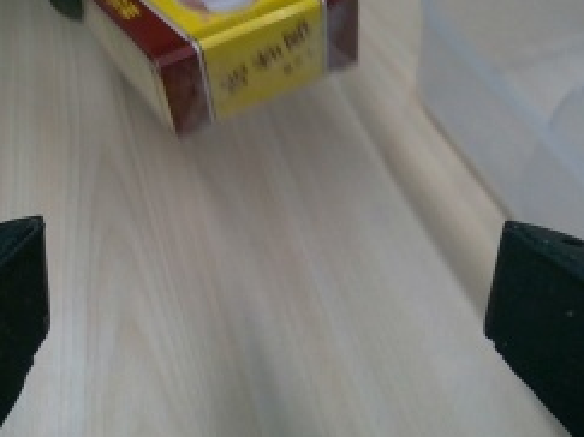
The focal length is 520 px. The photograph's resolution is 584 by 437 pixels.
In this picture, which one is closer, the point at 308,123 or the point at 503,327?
the point at 503,327

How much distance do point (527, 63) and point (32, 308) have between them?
24.9 centimetres

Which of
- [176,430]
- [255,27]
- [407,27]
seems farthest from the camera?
[407,27]

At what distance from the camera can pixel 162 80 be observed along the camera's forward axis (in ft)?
0.436

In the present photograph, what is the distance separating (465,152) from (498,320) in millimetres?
143

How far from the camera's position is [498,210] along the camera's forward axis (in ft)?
0.695

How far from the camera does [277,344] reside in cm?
17.8

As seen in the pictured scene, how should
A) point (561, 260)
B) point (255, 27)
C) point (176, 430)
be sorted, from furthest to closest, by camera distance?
1. point (176, 430)
2. point (255, 27)
3. point (561, 260)

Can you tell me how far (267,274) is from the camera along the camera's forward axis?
194 millimetres

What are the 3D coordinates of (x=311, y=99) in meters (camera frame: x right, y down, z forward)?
(0.008, -0.056, 0.248)

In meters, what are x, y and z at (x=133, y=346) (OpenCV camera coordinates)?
(-0.055, 0.045, 0.177)

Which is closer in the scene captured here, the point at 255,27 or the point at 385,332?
the point at 255,27

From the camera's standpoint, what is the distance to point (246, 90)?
14.9 centimetres

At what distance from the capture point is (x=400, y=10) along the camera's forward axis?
0.289m

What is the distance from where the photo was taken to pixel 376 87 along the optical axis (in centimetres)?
25.3

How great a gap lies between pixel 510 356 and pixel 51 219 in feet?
0.586

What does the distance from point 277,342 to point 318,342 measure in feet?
0.044

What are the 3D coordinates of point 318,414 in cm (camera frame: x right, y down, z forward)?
(0.7, 6.0, 16.6)

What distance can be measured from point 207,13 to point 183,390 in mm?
118

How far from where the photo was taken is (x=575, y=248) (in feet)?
0.282

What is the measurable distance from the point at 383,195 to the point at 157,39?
113 millimetres

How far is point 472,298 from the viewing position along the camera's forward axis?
0.621ft

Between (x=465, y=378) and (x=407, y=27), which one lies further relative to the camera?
(x=407, y=27)
